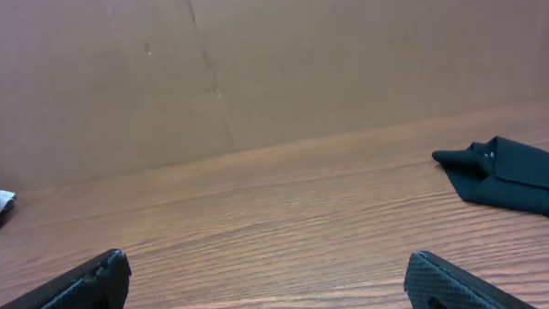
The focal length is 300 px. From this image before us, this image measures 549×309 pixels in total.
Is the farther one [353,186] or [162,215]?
[162,215]

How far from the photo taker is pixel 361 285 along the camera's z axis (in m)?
0.293

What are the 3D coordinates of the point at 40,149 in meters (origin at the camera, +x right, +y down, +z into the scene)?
(-0.511, -0.010, 0.635)

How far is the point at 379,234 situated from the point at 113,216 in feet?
1.410

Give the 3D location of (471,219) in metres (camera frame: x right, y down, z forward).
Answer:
(0.223, 0.073, 0.341)

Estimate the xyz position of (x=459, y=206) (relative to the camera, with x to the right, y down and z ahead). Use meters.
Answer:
(0.224, 0.063, 0.365)

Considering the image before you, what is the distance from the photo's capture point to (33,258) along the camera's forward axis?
441 mm

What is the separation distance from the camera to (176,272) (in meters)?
0.359

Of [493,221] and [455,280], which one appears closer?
[455,280]

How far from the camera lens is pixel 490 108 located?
586mm

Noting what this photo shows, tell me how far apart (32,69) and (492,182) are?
77.0 centimetres

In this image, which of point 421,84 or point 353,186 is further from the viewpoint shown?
point 421,84

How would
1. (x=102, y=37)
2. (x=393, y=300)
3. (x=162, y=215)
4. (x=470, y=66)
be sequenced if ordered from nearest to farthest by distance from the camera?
(x=393, y=300) < (x=162, y=215) < (x=102, y=37) < (x=470, y=66)

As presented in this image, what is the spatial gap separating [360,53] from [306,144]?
199mm

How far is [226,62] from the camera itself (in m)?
0.557

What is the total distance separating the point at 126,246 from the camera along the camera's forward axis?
424mm

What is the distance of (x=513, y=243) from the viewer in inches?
11.86

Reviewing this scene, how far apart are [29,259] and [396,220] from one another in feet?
1.754

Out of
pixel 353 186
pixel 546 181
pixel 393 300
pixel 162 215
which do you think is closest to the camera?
pixel 393 300

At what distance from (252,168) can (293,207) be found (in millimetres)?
157

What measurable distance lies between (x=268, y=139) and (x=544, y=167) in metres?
0.432

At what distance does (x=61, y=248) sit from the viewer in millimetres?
449

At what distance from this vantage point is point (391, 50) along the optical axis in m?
0.552
